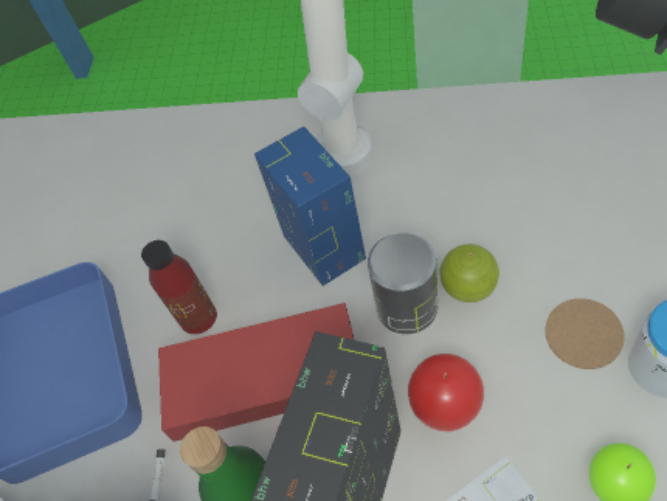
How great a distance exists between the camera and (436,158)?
3.081 feet

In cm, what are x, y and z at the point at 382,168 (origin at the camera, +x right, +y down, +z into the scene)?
(6.8, -11.4, 94.4)

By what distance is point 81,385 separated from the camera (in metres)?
0.82

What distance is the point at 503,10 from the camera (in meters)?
1.67

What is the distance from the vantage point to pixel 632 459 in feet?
2.06

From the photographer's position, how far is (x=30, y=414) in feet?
2.66

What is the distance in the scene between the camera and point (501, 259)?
83.5 centimetres

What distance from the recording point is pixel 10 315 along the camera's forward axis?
2.929 ft

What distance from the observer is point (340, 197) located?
2.448ft

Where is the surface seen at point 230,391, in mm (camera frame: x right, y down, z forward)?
(-110, 151, 750)

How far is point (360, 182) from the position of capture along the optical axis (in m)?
0.94

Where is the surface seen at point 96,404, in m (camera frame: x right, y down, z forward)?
(-0.267, 0.174, 0.807)
